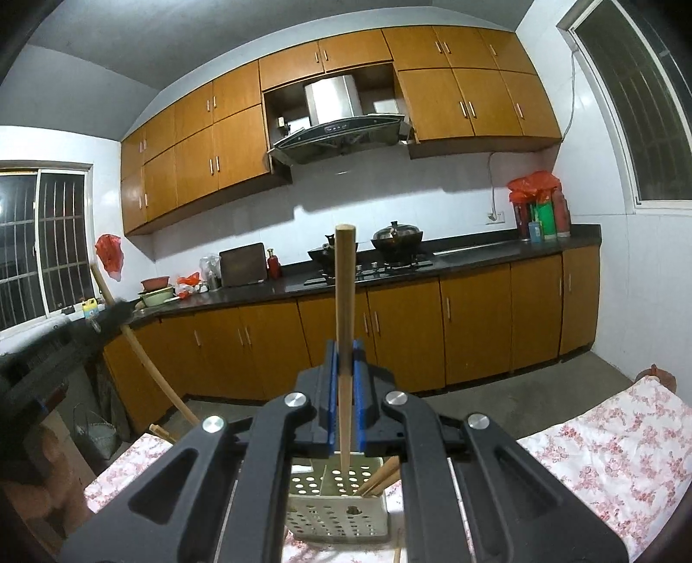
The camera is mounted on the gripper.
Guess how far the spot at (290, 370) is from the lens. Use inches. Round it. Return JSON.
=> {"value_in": 60}
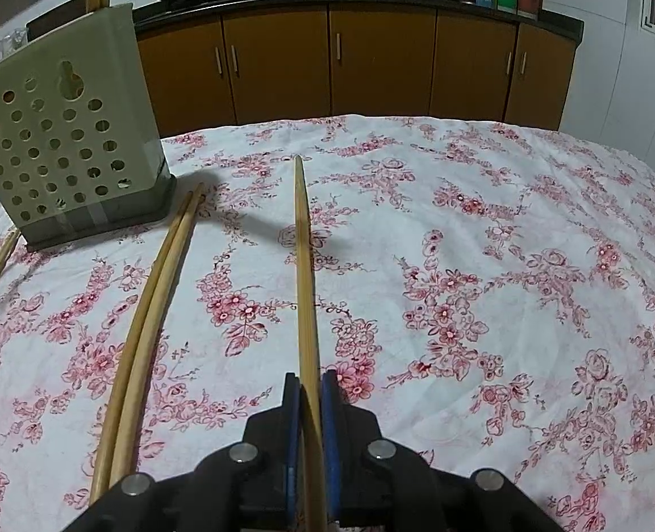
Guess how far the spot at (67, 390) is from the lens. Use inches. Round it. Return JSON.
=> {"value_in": 5}
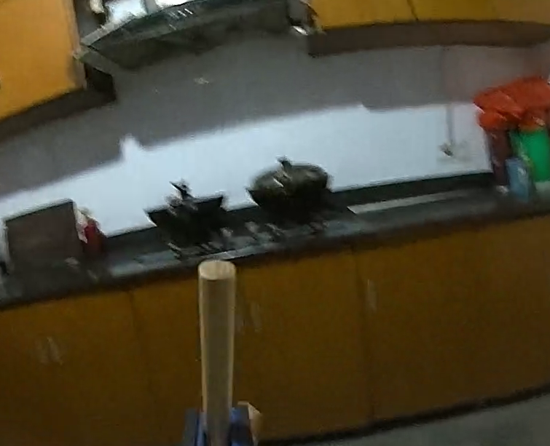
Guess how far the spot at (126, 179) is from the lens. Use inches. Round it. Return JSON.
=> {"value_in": 78}
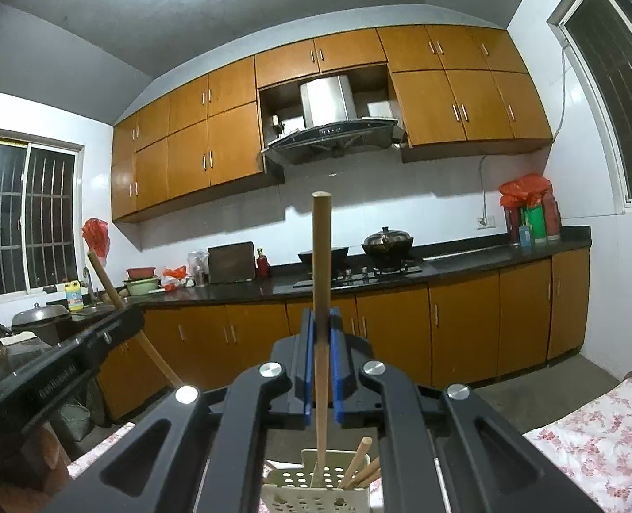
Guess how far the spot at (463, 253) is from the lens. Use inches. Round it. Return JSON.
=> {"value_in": 66}
